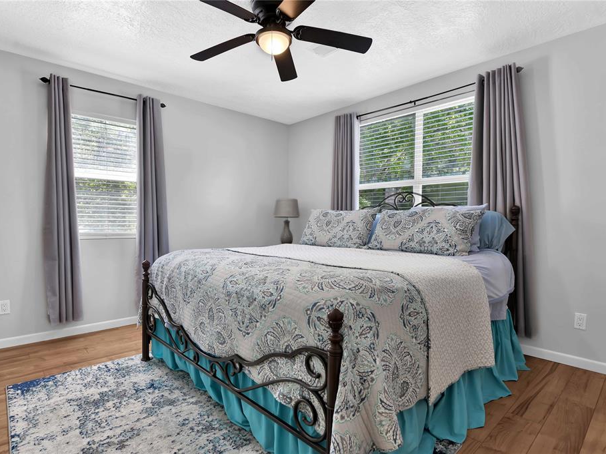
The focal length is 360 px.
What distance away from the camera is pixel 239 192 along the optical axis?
182 inches

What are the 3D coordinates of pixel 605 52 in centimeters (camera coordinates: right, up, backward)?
(214, 124, -252)

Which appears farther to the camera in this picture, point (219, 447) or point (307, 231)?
point (307, 231)

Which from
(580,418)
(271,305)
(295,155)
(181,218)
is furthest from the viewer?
(295,155)

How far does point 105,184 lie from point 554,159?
13.0ft

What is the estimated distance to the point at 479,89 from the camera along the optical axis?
309cm

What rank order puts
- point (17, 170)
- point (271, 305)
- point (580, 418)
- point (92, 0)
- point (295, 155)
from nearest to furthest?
point (271, 305), point (580, 418), point (92, 0), point (17, 170), point (295, 155)

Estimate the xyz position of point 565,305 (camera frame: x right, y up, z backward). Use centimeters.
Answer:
(199, -59, -269)

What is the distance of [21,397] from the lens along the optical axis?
211 centimetres

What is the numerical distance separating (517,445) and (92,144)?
398cm

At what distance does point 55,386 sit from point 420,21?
3.46m

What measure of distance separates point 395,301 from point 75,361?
8.23 ft

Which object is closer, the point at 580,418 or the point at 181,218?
the point at 580,418

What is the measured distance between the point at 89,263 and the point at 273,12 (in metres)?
2.85

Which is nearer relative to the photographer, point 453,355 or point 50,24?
point 453,355

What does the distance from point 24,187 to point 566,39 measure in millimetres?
4531

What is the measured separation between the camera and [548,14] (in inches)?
95.5

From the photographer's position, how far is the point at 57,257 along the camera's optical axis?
10.2 ft

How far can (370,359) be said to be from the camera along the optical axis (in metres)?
1.25

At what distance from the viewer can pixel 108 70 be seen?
3.36 metres

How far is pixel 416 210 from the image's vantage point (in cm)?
294

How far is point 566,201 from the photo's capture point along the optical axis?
269cm

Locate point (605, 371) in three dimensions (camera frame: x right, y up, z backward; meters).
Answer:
(2.12, -1.02, -2.49)
